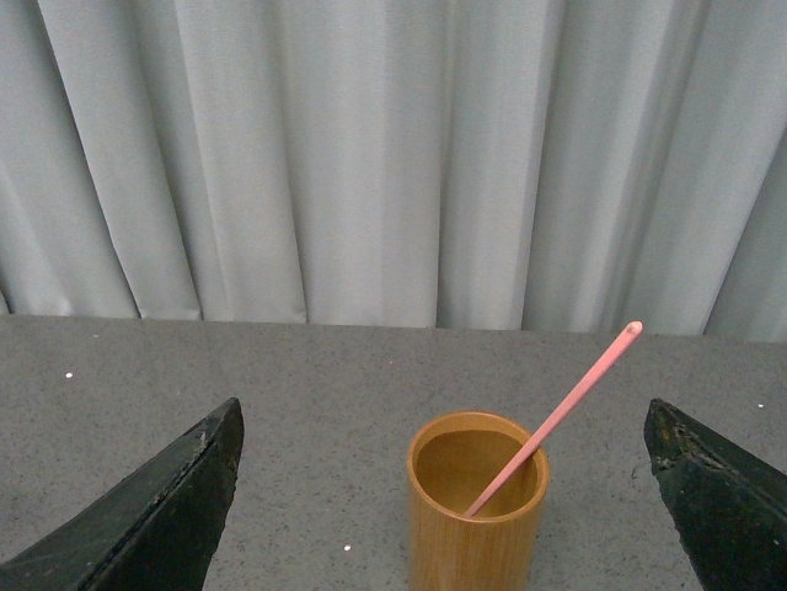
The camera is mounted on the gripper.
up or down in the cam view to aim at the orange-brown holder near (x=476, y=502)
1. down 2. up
1
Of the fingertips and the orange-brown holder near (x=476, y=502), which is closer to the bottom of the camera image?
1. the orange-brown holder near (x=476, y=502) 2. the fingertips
1
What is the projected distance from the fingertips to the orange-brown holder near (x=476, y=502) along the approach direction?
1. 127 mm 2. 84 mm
1
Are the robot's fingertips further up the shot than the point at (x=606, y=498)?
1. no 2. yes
2
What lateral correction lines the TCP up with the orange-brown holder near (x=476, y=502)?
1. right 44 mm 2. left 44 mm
1
